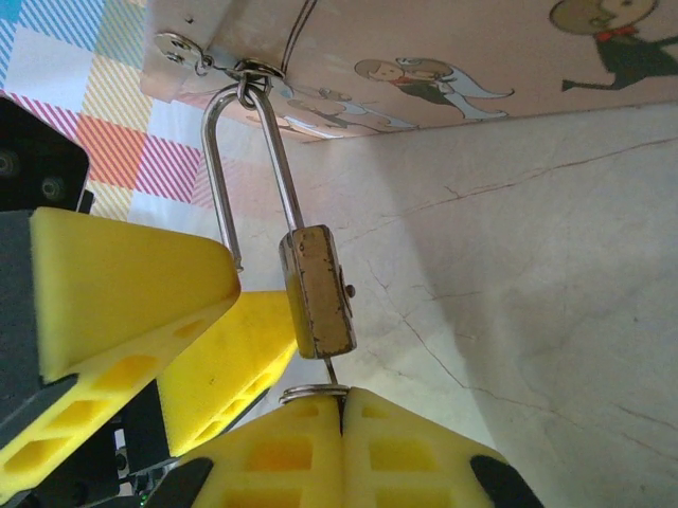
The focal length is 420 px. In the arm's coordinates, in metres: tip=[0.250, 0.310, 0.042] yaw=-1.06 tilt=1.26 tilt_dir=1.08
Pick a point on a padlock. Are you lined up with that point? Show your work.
Padlock: pixel (319, 291)
Going straight down, the gripper lands at: (340, 412)
Gap right in the image ≈ 0.010 m (measured parallel to the ground, though from here the point appears left of the landing spot)
Gap up in the image ≈ 0.024 m
Image right, in the arm's axes = (cos(yaw), sin(yaw)) = (cos(-1.06), sin(-1.06)) = (0.489, -0.872)
Image up, in the arm's axes = (-sin(yaw), cos(yaw)) = (0.872, 0.489)
Move = gap right * image right + gap up * image up = 0.010 * (0.489, -0.872) + 0.024 * (0.872, 0.489) = (0.026, 0.003) m
Goal = tip + move = (0.250, 0.310) + (0.026, 0.003) = (0.276, 0.313) m
Distance to move = sqrt(0.026^2 + 0.003^2) = 0.026 m
Lined up (within 0.02 m)? 0.026 >= 0.02, so no
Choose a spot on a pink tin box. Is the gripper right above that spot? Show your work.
Pink tin box: pixel (445, 54)
Going straight down, the gripper lands at: (340, 412)
Gap right in the image ≈ 0.049 m
Gap up in the image ≈ 0.062 m
Image right, in the arm's axes = (cos(yaw), sin(yaw)) = (cos(-1.06), sin(-1.06)) = (0.489, -0.872)
Image up, in the arm's axes = (-sin(yaw), cos(yaw)) = (0.872, 0.489)
Move = gap right * image right + gap up * image up = 0.049 * (0.489, -0.872) + 0.062 * (0.872, 0.489) = (0.078, -0.012) m
Goal = tip + move = (0.250, 0.310) + (0.078, -0.012) = (0.328, 0.298) m
Distance to move = sqrt(0.078^2 + (-0.012)^2) = 0.079 m
Lined up (within 0.02 m)? 0.079 >= 0.02, so no
